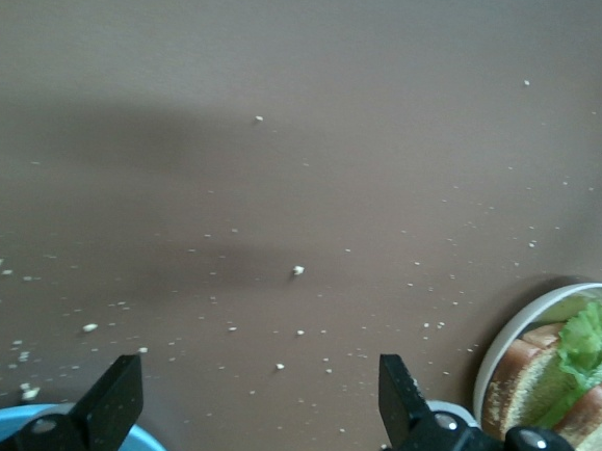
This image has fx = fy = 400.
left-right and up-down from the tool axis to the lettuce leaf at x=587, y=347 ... 28 centimeters right, 8 centimeters down.
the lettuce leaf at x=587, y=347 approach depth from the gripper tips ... 19 centimeters.
